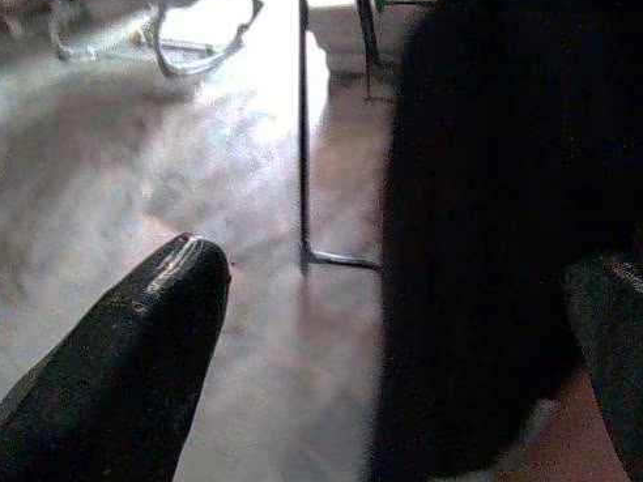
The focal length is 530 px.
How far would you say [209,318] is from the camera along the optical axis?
9.5cm

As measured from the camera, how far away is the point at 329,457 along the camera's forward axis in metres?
0.762

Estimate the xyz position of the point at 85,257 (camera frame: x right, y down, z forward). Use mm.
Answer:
(-467, 34, 1080)

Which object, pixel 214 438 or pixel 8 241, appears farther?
pixel 8 241

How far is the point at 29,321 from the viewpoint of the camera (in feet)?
3.198

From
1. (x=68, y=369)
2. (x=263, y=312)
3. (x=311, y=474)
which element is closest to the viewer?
(x=68, y=369)

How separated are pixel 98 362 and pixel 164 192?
1.202 meters

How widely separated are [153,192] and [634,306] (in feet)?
4.011

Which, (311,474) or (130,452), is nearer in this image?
(130,452)

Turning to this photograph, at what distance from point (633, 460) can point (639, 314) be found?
2.2 cm

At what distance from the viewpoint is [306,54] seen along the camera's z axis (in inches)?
32.73

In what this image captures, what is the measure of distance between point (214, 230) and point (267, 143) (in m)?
0.325

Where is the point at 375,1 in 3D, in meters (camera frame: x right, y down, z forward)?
(0.132, -0.577, 1.268)

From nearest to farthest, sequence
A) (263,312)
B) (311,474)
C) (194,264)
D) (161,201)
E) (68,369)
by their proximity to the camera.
(68,369) → (194,264) → (311,474) → (263,312) → (161,201)

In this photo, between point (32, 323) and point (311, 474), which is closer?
point (311, 474)

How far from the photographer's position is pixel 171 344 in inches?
3.06

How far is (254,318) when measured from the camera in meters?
0.936

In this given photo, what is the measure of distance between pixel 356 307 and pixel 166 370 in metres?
0.864

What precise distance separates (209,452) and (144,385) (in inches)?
30.73

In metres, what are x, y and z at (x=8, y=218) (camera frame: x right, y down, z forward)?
(-0.681, -0.049, 1.194)

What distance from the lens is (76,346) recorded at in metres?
0.068

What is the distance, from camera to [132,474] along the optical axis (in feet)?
0.228

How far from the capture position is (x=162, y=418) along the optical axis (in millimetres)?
76
